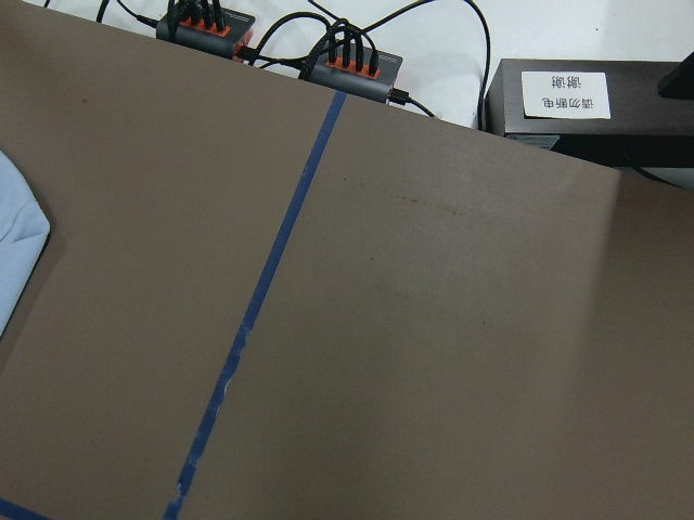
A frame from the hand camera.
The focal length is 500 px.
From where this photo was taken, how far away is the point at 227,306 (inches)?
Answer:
The z-distance from the camera to the point at 227,306 is 15.7 inches.
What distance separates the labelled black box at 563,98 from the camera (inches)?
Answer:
The estimated depth of the labelled black box at 563,98 from the camera is 18.6 inches.
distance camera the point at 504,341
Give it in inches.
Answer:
From where the picture was taken, the point at 504,341 is about 15.2 inches away.
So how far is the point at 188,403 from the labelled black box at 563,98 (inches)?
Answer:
Straight-line distance, the point at 188,403 to the labelled black box at 563,98: 16.8 inches.
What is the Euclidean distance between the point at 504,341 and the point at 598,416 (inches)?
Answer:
In the real scene, the point at 504,341 and the point at 598,416 are separated by 3.4 inches, point to point.
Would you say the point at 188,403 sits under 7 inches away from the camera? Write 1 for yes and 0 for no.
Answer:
0
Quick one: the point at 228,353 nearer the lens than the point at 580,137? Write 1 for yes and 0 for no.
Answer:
1
